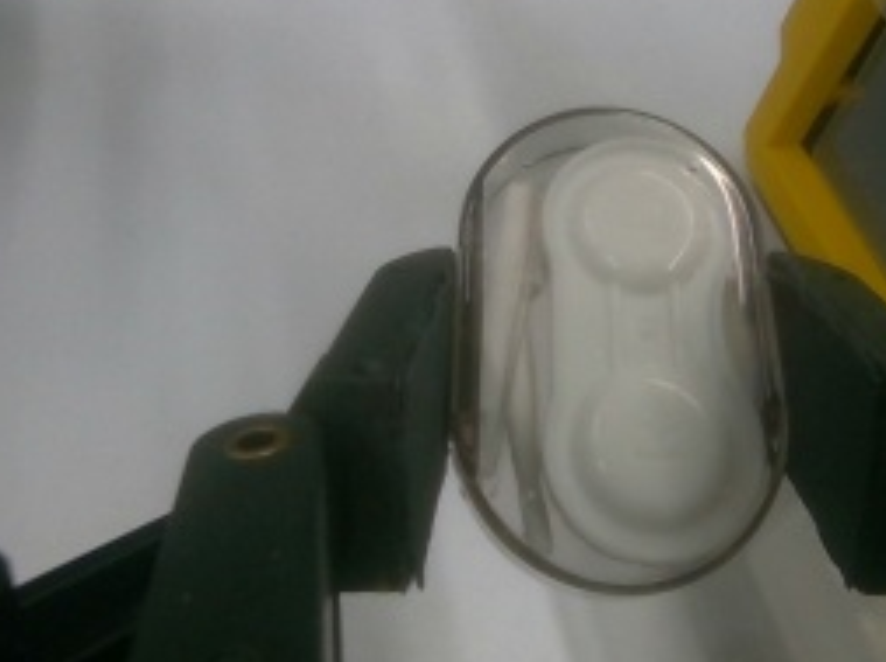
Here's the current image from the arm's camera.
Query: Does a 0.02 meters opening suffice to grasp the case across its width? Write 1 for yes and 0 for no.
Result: 0
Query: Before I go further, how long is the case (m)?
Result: about 0.056 meters
